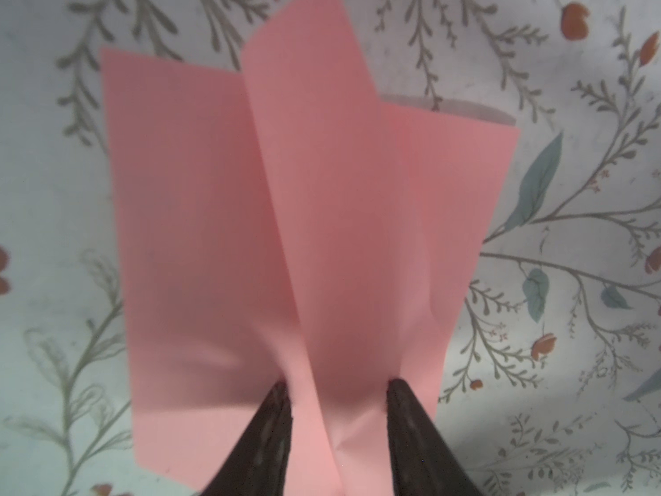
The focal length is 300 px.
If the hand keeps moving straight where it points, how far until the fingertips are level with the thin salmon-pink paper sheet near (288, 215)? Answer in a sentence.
Counting only the direction the gripper points, the thin salmon-pink paper sheet near (288, 215) is ahead of the jaw tips by 0.7 centimetres.
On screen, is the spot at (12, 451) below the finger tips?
Yes.
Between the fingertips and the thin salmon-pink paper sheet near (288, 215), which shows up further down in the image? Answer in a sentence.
In the image, the fingertips appear further down.
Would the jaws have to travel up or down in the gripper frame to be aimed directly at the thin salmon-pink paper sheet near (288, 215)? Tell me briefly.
Shift up.
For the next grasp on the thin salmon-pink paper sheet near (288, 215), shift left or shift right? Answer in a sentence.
The thin salmon-pink paper sheet near (288, 215) is positioned to the gripper's left.
